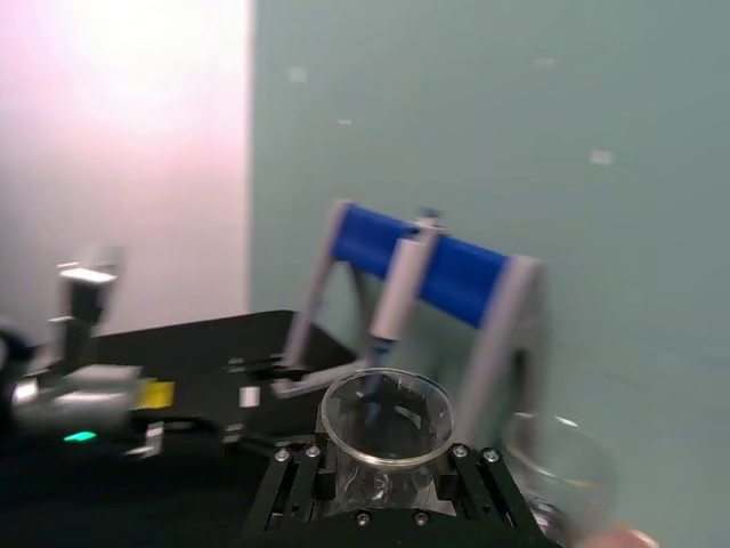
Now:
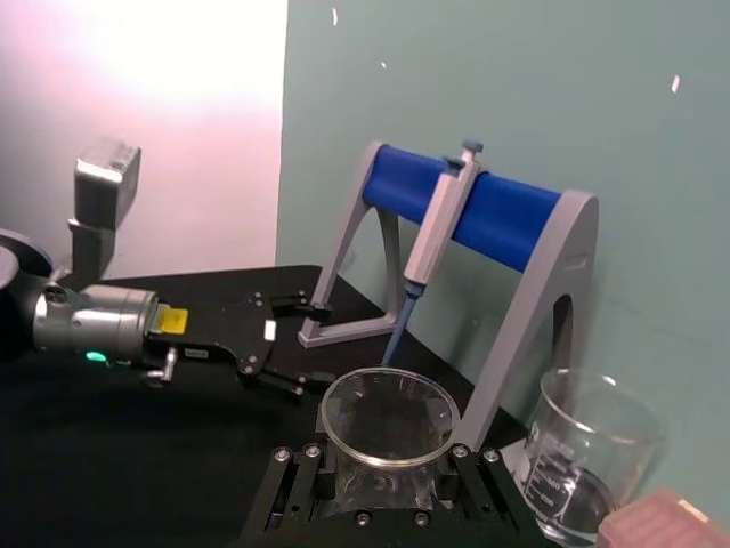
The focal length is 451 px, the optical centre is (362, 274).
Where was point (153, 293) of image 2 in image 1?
[138, 369]
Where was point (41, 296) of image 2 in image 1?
[26, 382]
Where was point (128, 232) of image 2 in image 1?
hidden
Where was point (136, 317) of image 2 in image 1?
[121, 396]
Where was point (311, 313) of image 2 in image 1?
[288, 374]
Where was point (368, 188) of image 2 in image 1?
[336, 246]
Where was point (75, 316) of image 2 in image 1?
[61, 400]
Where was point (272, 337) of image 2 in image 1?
[253, 403]
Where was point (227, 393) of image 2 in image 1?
[207, 454]
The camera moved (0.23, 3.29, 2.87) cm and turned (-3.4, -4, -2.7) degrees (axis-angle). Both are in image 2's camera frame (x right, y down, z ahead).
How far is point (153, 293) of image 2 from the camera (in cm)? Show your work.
Match in image 1: (138, 369)
Lens distortion: small
With the camera's turn undone = (138, 369) rotated by (3.4, 4, 2.7) degrees = (175, 329)
Disparity in y = 329 - 293 = 36 px
Pixels from centre = 329 - 274 = 55 px
Depth = (focal length * move down - pixels from centre * move ahead) / disparity = (451 * 3.29 - 55 * 2.87) / 36 = (1483.79 - 157.85) / 36 = 1325.94 / 36 = 36.8 cm
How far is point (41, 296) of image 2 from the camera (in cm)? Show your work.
Match in image 1: (26, 382)
Lens distortion: small
With the camera's turn undone = (26, 382) rotated by (3.4, 4, 2.7) degrees = (72, 335)
Disparity in y = 335 - 296 = 39 px
Pixels from centre = 335 - 274 = 61 px
Depth = (focal length * move down - pixels from centre * move ahead) / disparity = (451 * 3.29 - 61 * 2.87) / 39 = (1483.79 - 175.07) / 39 = 1308.72 / 39 = 33.6 cm
